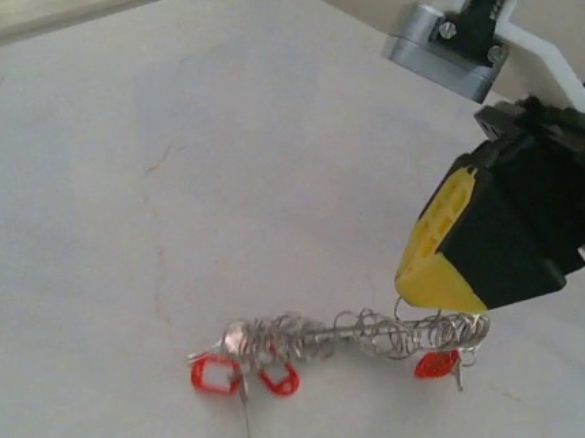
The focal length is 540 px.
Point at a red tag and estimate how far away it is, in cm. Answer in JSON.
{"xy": [434, 365], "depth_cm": 38.7}
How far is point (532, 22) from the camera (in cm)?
69.6
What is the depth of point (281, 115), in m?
0.563
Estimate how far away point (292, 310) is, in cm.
40.2
